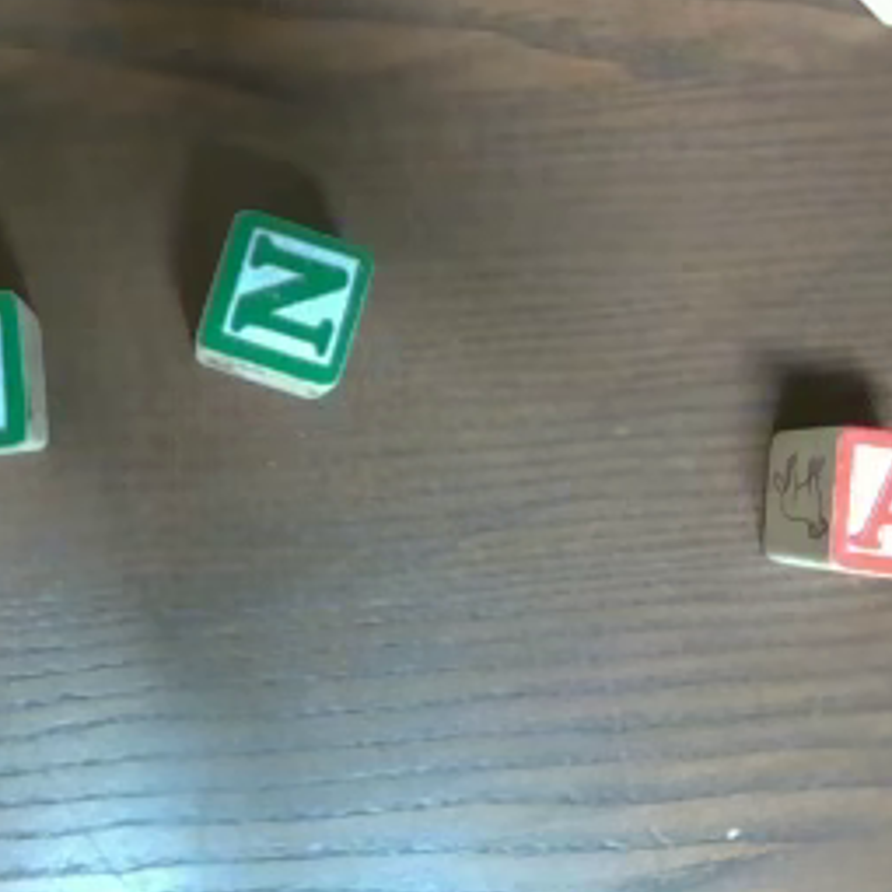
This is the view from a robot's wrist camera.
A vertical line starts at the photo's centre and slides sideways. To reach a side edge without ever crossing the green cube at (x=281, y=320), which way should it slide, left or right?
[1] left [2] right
[2] right
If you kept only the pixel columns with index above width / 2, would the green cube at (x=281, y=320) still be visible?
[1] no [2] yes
[1] no
